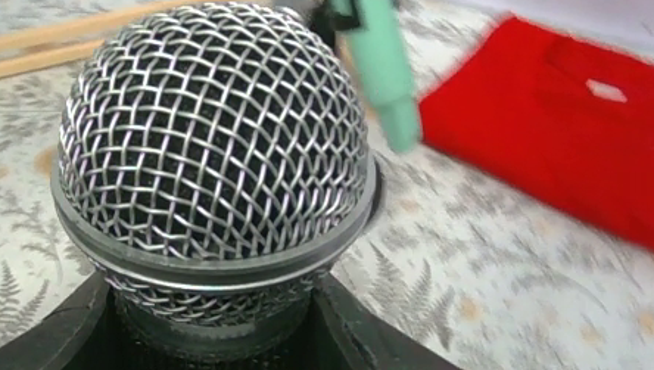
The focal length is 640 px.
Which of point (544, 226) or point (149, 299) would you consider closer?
point (149, 299)

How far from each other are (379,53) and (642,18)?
16.22 inches

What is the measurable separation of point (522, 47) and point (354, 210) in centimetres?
56.3

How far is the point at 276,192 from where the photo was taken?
8.8 cm

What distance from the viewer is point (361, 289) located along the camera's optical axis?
0.471m

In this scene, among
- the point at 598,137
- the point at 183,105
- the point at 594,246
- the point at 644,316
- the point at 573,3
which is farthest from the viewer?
the point at 573,3

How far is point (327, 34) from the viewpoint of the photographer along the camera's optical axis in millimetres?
410

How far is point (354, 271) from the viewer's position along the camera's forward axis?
481mm

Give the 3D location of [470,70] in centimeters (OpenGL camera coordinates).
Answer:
(12.5, 10.3, -60.4)

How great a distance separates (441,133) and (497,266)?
12.3 cm

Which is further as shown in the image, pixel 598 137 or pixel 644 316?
pixel 598 137

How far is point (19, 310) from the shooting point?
1.442 feet

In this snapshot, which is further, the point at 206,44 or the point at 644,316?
the point at 644,316

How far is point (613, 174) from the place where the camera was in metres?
0.516

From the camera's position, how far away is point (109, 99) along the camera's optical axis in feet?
0.288

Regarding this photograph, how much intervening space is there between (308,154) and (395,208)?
43.6 cm

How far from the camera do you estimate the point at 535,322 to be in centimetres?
46.3

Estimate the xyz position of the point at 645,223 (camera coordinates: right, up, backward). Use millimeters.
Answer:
(221, -28, -493)

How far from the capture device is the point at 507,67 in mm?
603

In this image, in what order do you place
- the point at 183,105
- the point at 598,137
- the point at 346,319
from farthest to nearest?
the point at 598,137 → the point at 346,319 → the point at 183,105

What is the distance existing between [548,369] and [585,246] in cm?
11.0

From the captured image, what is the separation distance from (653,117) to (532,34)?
13.4 cm

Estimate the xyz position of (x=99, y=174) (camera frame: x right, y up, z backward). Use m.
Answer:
(-0.032, 0.001, -0.086)
